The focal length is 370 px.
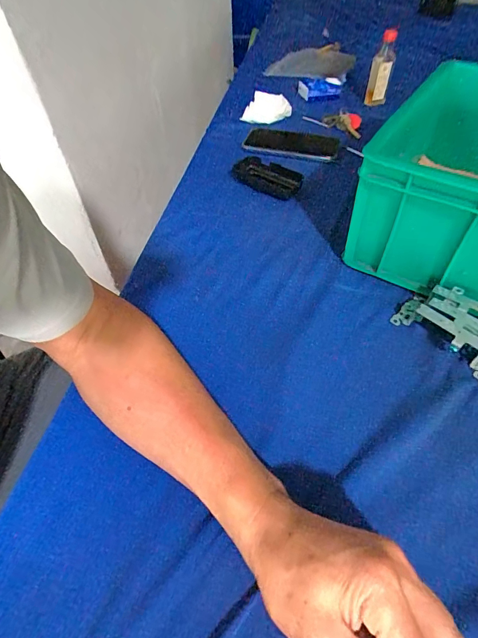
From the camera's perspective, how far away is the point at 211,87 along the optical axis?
110.2cm

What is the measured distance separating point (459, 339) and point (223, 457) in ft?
0.845

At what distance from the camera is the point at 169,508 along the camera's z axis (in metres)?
0.296

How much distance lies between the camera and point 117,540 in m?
0.297

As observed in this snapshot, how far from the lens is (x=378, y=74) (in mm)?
712

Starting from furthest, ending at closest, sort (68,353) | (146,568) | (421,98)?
(421,98) > (68,353) > (146,568)

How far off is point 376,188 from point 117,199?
846 mm

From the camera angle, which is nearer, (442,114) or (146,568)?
(146,568)

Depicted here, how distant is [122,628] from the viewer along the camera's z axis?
26.6cm

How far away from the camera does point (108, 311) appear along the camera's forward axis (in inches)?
13.10

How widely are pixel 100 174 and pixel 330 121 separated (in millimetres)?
635

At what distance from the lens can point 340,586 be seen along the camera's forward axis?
0.200m

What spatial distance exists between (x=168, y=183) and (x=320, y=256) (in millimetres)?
736

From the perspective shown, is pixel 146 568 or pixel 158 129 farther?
pixel 158 129

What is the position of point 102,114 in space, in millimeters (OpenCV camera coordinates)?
(-353, -526, 961)

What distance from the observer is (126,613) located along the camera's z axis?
271 mm

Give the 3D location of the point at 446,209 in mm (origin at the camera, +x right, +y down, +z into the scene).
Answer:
(197, -104, 353)

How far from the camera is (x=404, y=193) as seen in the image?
0.365m

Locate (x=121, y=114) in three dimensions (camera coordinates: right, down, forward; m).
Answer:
(-0.304, -0.528, 0.965)

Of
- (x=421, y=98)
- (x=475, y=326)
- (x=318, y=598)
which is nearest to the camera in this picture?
(x=318, y=598)

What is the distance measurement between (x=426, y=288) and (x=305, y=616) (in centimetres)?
34.5

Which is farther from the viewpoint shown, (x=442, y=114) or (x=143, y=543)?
(x=442, y=114)

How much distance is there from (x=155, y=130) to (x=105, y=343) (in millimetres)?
866
